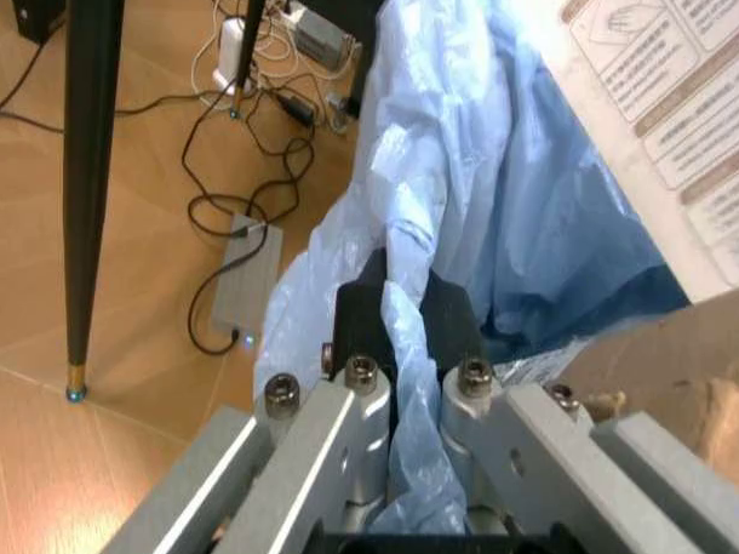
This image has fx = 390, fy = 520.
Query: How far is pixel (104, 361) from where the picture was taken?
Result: 75.6 centimeters
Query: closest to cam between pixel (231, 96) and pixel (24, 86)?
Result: Pixel (24, 86)
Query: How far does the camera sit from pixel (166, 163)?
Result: 102.6 centimeters
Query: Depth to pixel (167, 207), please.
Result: 96.8 centimeters
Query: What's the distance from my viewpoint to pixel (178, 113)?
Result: 112.0 centimeters
